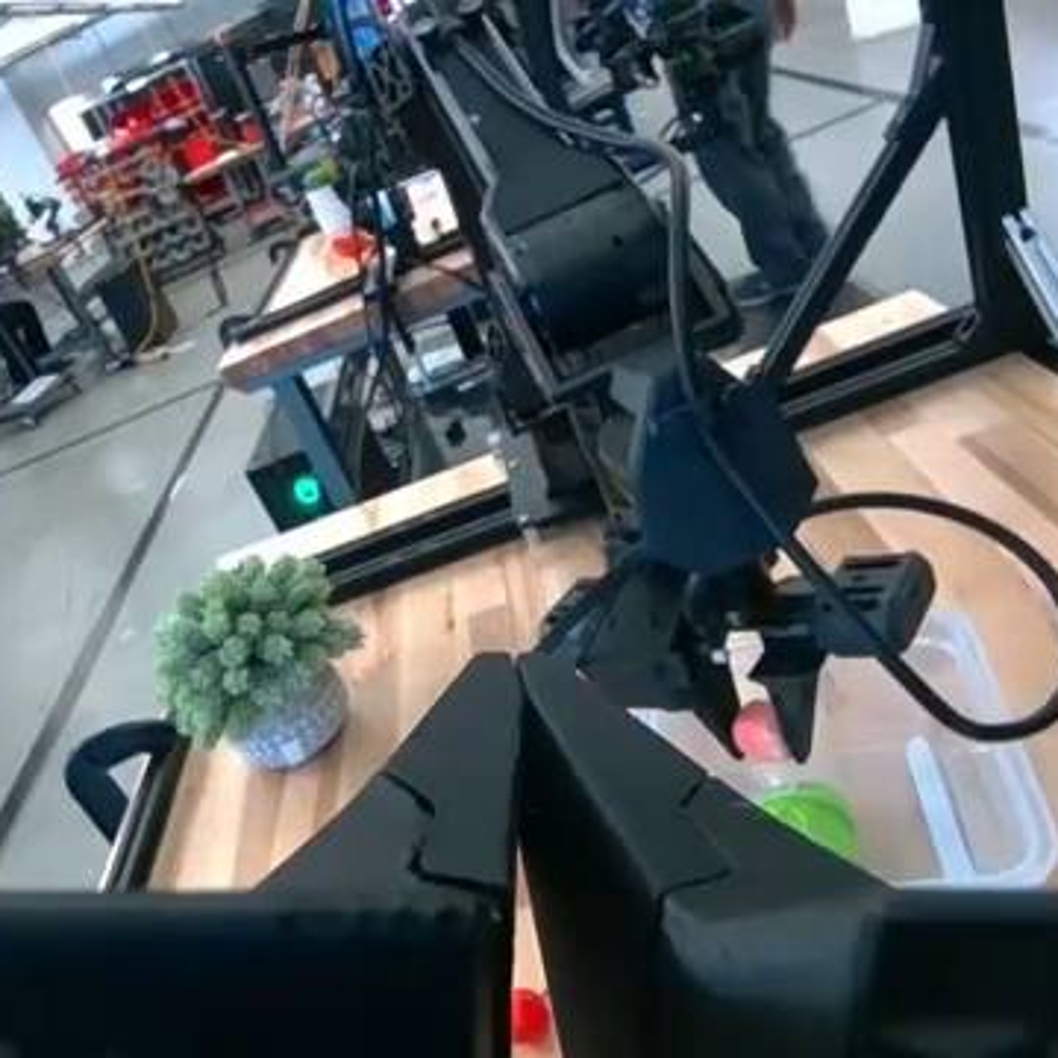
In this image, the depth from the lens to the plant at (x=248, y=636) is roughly 61.3 cm.
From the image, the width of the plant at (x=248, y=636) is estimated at 13.3 cm.
